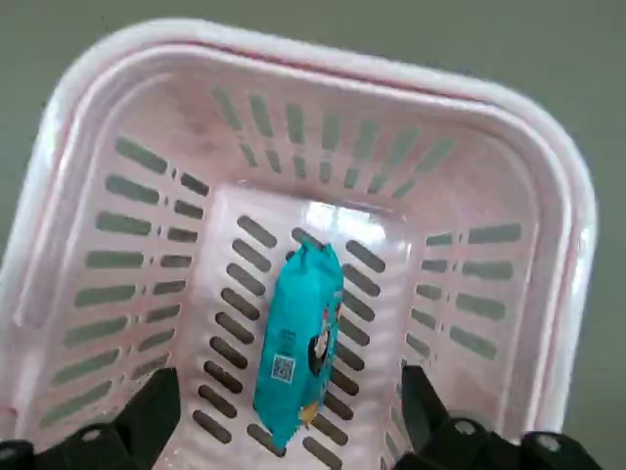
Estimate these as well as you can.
1. Looking at the frame, which way is the small rectangular pink plastic basket at (201, 146) from the teal packet at (303, 322), up or down?
up
2. Pretend the robot grabs the small rectangular pink plastic basket at (201, 146) and brings it to the teal packet at (303, 322). Does the gripper carry it left or right in the frame?
right
